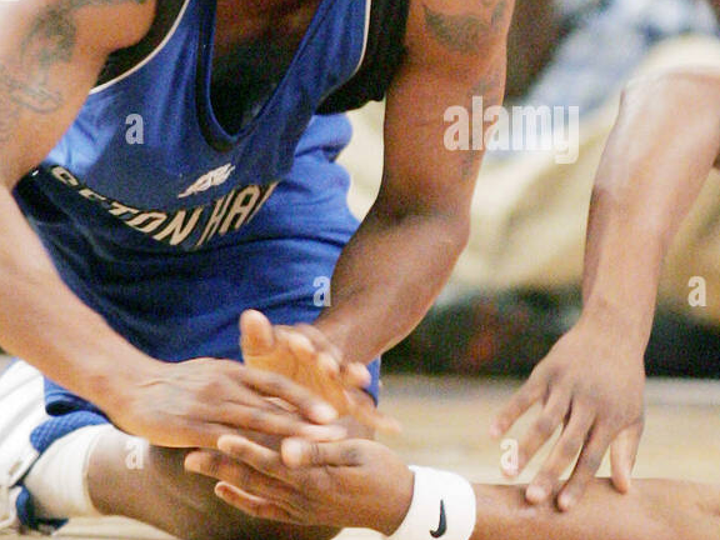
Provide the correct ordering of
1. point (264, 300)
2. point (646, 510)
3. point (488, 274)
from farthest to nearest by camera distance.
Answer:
point (488, 274) > point (264, 300) > point (646, 510)

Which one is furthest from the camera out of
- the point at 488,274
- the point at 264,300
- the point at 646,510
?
the point at 488,274

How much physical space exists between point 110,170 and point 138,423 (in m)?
1.20

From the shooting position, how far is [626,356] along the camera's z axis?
257 inches

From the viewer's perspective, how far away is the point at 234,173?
24.1 ft

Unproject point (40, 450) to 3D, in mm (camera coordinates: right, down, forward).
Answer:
(-568, 321, 7603)

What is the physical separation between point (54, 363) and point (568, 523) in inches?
32.1

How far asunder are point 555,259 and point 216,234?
14.6ft

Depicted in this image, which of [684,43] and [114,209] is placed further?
[684,43]

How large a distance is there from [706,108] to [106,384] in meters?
1.41

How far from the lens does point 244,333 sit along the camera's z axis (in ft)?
20.1

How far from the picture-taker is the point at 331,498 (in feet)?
20.4

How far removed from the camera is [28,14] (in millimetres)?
6253

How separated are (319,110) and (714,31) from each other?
4933 mm

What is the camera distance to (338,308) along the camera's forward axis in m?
6.82

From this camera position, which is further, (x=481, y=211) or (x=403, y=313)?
(x=481, y=211)

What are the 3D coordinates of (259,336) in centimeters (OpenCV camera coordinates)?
(-14, 10, 610)

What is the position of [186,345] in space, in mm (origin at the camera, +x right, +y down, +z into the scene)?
(-317, 138, 7798)

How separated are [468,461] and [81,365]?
9.48ft

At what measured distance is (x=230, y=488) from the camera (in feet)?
20.5

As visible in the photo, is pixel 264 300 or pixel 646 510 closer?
pixel 646 510

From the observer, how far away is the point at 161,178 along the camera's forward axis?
719cm

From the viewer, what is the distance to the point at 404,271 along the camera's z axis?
272 inches
